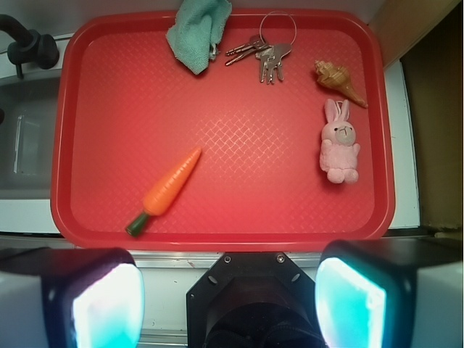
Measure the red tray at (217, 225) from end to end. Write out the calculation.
Physical span ≈ 41.7 cm
Edge pixels: (56, 130), (388, 130)
Span in the image = 388 − 56 = 332 px
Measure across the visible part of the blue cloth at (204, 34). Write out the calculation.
Physical span ≈ 6.2 cm
Edge pixels: (175, 24), (221, 40)
Span in the image = √((221 − 175)² + (40 − 24)²) = 49 px
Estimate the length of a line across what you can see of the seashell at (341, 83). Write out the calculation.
Physical span ≈ 2.7 cm
Edge pixels: (337, 91), (348, 71)
Span in the image = √((348 − 337)² + (91 − 71)²) = 23 px
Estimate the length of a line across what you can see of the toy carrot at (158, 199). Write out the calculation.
Physical span ≈ 13.3 cm
Edge pixels: (129, 234), (201, 150)
Span in the image = √((201 − 129)² + (234 − 150)²) = 111 px
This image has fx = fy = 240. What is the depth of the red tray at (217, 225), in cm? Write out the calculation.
Depth = focal length × physical span ÷ span in the image = 240 × 41.7 ÷ 332 = 30.1 cm
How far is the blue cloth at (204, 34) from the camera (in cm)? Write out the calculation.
Depth = focal length × physical span ÷ span in the image = 240 × 6.2 ÷ 49 = 30.4 cm
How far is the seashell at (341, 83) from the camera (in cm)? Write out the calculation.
Depth = focal length × physical span ÷ span in the image = 240 × 2.7 ÷ 23 = 28.2 cm
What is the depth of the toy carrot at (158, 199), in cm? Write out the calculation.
Depth = focal length × physical span ÷ span in the image = 240 × 13.3 ÷ 111 = 28.8 cm
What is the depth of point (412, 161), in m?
0.310
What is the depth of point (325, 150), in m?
0.282
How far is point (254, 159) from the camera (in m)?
0.298
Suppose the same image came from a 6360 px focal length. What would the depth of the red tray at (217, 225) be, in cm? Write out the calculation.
Depth = focal length × physical span ÷ span in the image = 6360 × 41.7 ÷ 332 = 798.8 cm
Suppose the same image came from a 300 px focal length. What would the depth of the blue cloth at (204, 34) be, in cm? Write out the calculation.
Depth = focal length × physical span ÷ span in the image = 300 × 6.2 ÷ 49 = 38.0 cm
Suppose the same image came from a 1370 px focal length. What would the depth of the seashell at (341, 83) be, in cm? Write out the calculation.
Depth = focal length × physical span ÷ span in the image = 1370 × 2.7 ÷ 23 = 160.8 cm
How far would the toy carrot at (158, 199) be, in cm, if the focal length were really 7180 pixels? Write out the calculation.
Depth = focal length × physical span ÷ span in the image = 7180 × 13.3 ÷ 111 = 860.3 cm
